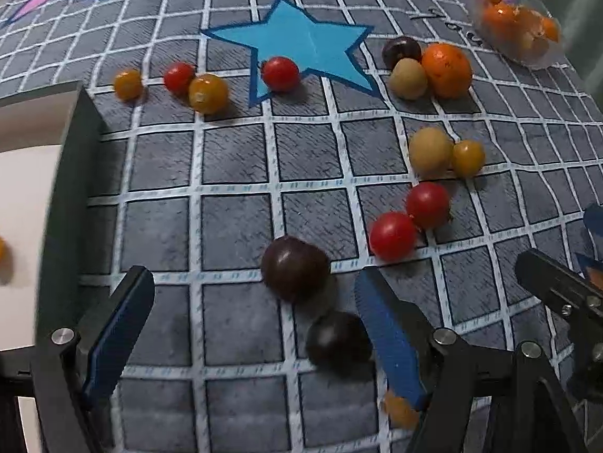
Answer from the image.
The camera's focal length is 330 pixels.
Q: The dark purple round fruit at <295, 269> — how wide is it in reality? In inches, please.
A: 1.1
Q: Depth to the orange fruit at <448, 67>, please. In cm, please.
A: 17.2
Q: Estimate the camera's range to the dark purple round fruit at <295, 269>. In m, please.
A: 0.123
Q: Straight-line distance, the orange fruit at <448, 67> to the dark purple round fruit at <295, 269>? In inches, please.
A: 6.3
